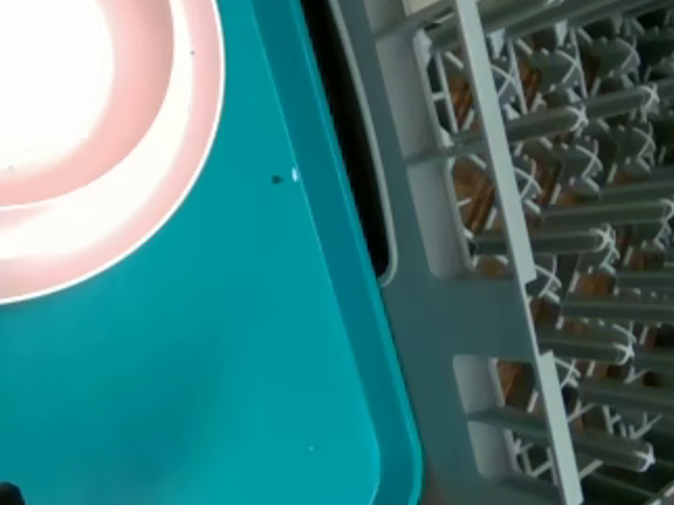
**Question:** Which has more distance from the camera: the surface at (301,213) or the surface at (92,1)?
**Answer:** the surface at (301,213)

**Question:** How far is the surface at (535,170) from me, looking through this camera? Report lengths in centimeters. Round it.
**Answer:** about 38 centimeters

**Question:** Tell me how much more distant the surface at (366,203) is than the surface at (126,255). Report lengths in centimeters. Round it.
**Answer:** about 6 centimeters

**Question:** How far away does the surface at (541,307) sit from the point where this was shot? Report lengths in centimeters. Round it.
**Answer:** about 39 centimeters

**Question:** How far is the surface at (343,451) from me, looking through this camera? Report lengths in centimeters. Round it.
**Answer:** about 33 centimeters

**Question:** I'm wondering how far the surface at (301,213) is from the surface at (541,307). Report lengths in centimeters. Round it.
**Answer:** about 16 centimeters

